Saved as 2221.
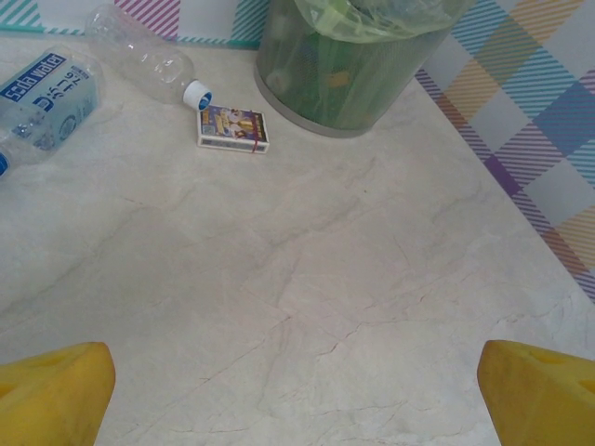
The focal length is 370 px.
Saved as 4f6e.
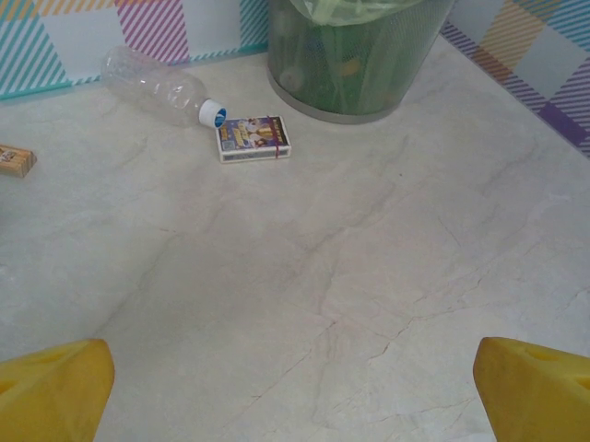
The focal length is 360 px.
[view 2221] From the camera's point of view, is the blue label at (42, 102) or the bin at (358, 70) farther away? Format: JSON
{"result": "bin"}
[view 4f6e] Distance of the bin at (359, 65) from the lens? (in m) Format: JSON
{"result_m": 0.425}
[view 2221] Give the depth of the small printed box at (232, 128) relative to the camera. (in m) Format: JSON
{"result_m": 0.451}
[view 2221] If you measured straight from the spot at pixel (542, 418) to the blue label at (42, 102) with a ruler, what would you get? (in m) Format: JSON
{"result_m": 0.405}
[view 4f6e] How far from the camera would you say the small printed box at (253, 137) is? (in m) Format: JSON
{"result_m": 0.448}
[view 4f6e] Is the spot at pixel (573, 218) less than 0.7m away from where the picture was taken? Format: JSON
{"result": true}
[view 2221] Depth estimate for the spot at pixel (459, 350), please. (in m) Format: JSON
{"result_m": 0.415}
